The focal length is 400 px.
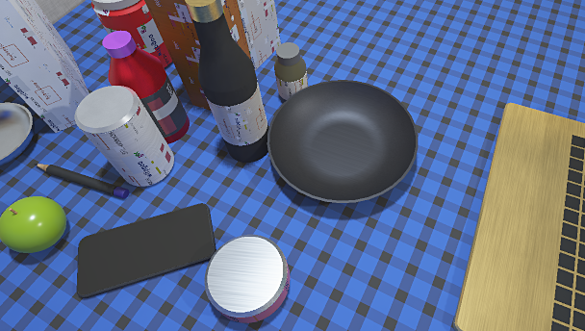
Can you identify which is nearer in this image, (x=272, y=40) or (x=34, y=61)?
(x=34, y=61)

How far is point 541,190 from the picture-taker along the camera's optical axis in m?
0.461

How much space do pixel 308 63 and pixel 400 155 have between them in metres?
0.222

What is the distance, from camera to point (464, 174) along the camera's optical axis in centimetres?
49.7

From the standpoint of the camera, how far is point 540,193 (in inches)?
18.09

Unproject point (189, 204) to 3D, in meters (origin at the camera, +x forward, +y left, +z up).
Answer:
(0.516, 0.125, -0.047)

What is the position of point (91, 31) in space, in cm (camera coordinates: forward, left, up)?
(71.0, 33.8, 22.9)

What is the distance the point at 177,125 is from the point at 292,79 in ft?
0.542

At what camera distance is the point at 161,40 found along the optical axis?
60.7 centimetres

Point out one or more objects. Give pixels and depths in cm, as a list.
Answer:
- marker (85, 180): 53.5 cm
- jar (126, 12): 54.7 cm
- bowl (343, 141): 53.7 cm
- phone (144, 250): 48.1 cm

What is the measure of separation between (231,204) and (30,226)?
208 millimetres

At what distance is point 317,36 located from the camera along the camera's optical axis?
657mm

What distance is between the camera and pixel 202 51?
0.402m

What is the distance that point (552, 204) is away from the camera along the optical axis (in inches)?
17.76

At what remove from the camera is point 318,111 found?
55.8 centimetres

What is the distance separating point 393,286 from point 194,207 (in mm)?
248
